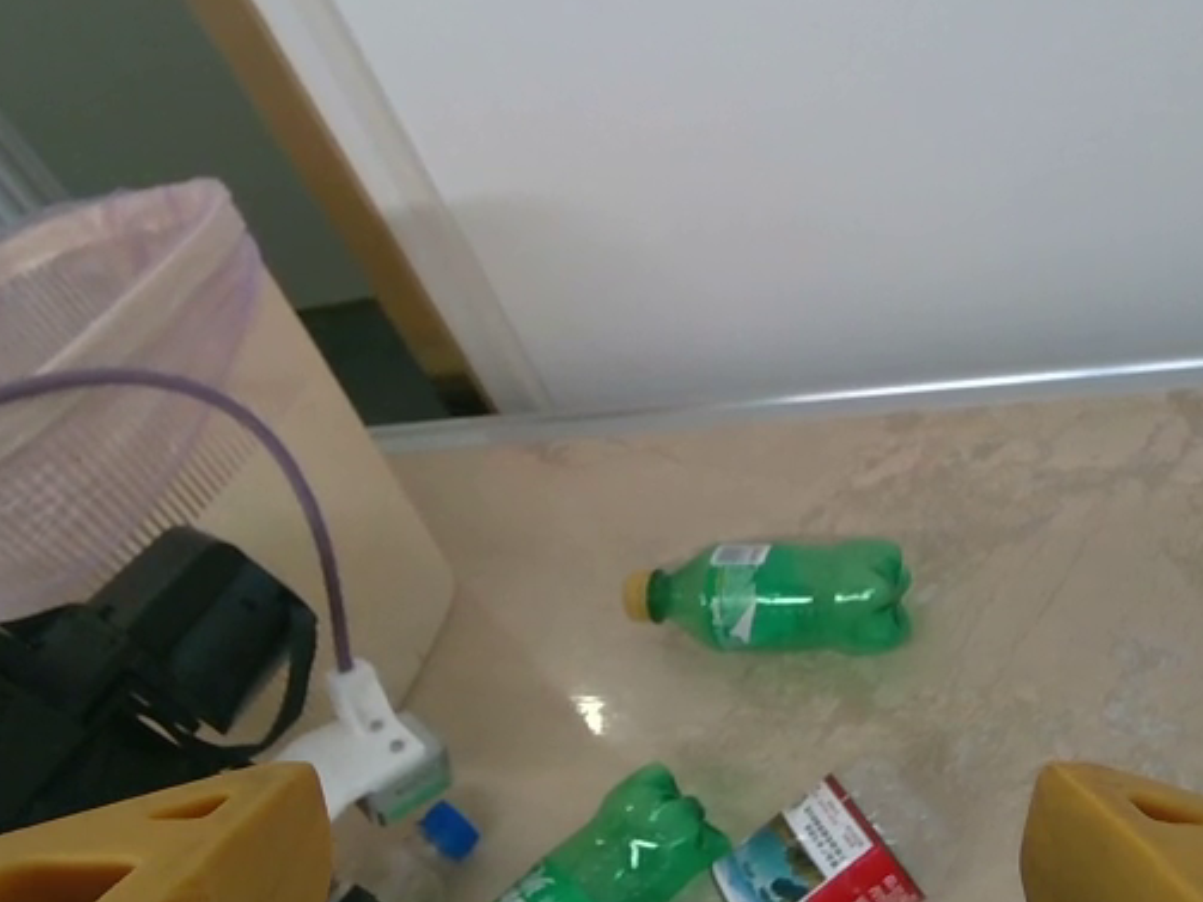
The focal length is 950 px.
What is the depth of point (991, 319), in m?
0.687
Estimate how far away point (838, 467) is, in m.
0.626
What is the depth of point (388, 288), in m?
0.840
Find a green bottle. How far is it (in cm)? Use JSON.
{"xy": [778, 594], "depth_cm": 49.4}
